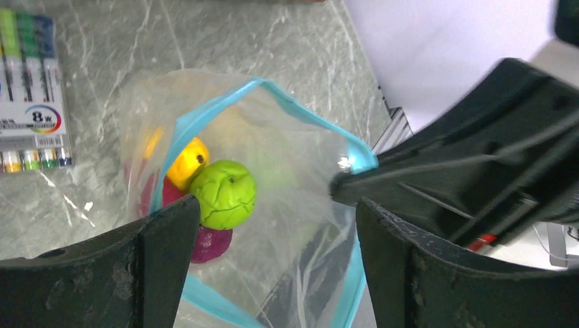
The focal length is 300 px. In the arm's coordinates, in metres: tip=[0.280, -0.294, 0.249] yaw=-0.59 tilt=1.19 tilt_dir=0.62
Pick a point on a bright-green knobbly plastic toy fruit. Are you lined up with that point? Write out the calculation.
Bright-green knobbly plastic toy fruit: at (224, 188)
Where the gripper would land, going straight down: (141, 206)
Gap right in the image ≈ 0.043 m
Gap up in the image ≈ 0.018 m
Image right, in the arm's axes = (cos(yaw), sin(yaw)) = (cos(-0.59), sin(-0.59)) = (0.831, -0.556)
Image up, in the arm's axes = (-sin(yaw), cos(yaw)) = (0.556, 0.831)
Move = gap right × image right + gap up × image up = 0.043 × (0.831, -0.556) + 0.018 × (0.556, 0.831) = (0.046, -0.009) m
New position = tip + move = (0.280, -0.294) + (0.046, -0.009) = (0.326, -0.303) m
Distance to move = √(0.046² + (-0.009)²) = 0.047 m
Lined up (within 0.02 m)? 0.047 ≥ 0.02, so no
